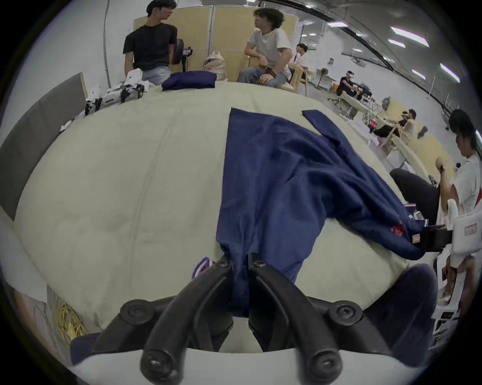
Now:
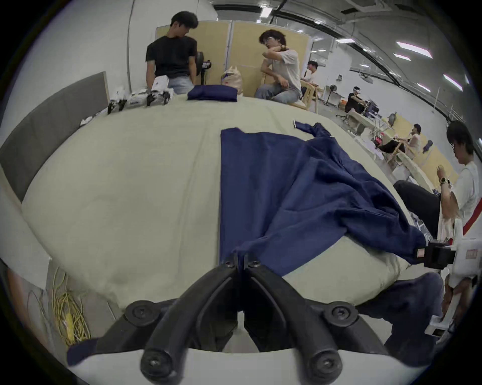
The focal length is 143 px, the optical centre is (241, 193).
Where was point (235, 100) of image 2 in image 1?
[212, 86]
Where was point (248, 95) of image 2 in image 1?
[231, 79]
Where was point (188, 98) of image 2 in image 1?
[163, 89]
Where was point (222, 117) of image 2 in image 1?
[195, 106]
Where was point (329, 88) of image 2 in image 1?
[320, 71]
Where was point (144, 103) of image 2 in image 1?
[119, 99]
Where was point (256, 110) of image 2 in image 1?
[236, 95]
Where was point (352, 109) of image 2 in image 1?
[344, 92]
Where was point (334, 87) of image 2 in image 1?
[325, 70]
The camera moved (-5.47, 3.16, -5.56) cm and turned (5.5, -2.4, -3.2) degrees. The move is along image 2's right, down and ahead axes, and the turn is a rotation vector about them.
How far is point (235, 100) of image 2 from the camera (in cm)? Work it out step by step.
In image 1: (212, 86)
Lens distortion: too large to triangulate
Depth ≈ 73.7 cm
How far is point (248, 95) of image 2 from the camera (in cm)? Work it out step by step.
In image 1: (231, 79)
Lens distortion: too large to triangulate
Depth ≈ 164.9 cm
